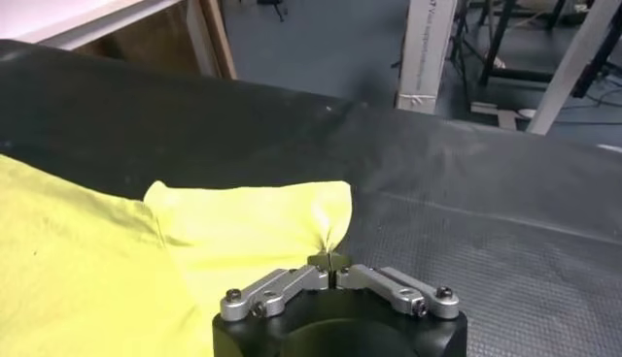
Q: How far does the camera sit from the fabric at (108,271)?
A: The camera sees the fabric at (108,271) at a depth of 240mm.
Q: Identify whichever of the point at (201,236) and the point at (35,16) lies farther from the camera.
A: Between the point at (201,236) and the point at (35,16), the one lying at greater depth is the point at (35,16).
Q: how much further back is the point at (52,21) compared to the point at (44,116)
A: The depth of the point at (52,21) exceeds that of the point at (44,116) by 306mm.
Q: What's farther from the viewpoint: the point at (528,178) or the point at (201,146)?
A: In this photo, of the point at (528,178) and the point at (201,146), the more distant one is the point at (201,146).
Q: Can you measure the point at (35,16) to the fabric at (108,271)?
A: The real-world distance between the point at (35,16) and the fabric at (108,271) is approximately 827mm.
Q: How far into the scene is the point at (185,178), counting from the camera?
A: In this image, the depth of the point at (185,178) is roughly 304mm.
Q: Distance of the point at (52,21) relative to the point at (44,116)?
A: The point at (52,21) lies at a distance from the point at (44,116) of about 476mm.
